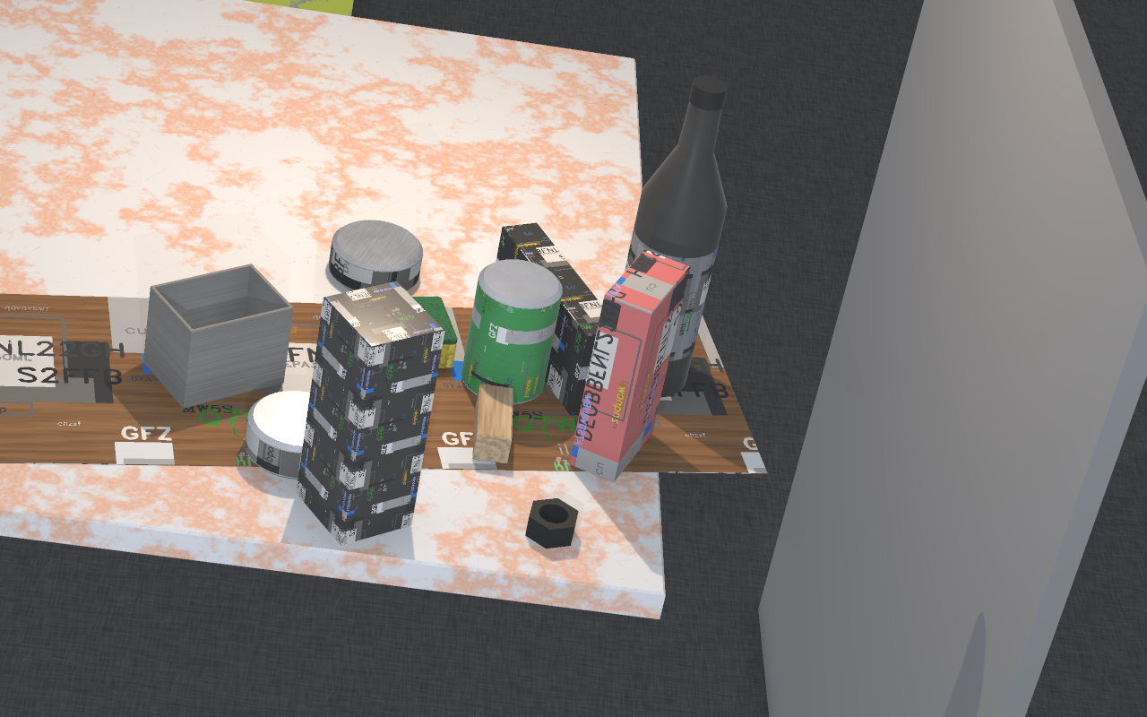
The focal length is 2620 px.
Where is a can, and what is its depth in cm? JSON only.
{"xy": [375, 255], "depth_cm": 240.6}
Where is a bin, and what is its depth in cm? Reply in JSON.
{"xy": [217, 334], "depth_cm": 219.8}
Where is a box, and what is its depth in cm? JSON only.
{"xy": [368, 411], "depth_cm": 203.8}
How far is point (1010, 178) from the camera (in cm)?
240.0
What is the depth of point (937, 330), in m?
2.598
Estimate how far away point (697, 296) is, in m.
2.305
